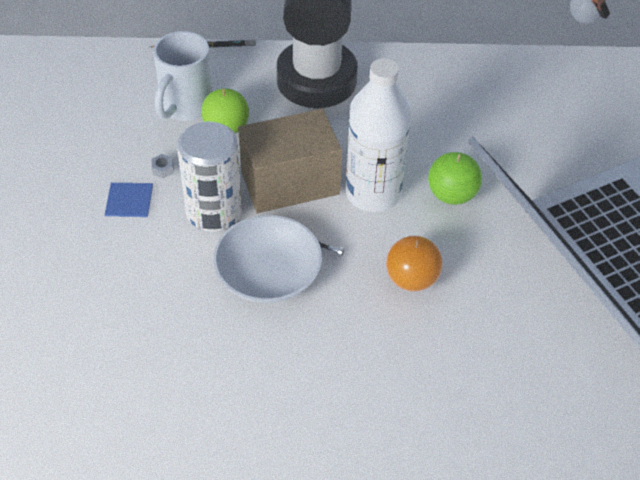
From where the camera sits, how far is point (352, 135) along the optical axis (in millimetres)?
1131

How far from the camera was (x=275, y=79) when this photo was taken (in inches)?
53.02

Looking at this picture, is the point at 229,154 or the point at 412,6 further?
the point at 412,6

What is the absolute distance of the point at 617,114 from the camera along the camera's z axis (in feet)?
4.317

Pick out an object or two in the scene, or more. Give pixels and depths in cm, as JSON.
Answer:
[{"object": "mug", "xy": [185, 81], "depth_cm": 124.3}, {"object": "bowl", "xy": [267, 258], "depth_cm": 115.2}]

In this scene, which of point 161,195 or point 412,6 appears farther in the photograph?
point 412,6

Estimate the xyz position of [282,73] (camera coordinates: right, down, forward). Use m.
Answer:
(-0.048, -0.215, 1.303)

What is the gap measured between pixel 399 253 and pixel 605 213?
0.272 metres

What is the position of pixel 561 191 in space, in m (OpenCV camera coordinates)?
(0.290, -0.058, 1.213)

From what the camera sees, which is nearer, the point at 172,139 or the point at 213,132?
the point at 213,132

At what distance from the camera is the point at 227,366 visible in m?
1.065

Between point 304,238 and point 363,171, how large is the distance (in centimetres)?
10.2

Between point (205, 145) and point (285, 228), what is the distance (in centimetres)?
13.8

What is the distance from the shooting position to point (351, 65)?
131.5 cm

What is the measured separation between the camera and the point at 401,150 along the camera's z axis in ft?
3.733

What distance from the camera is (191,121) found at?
1294 millimetres

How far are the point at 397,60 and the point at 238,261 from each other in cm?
40.5

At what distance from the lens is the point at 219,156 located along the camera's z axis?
1089mm
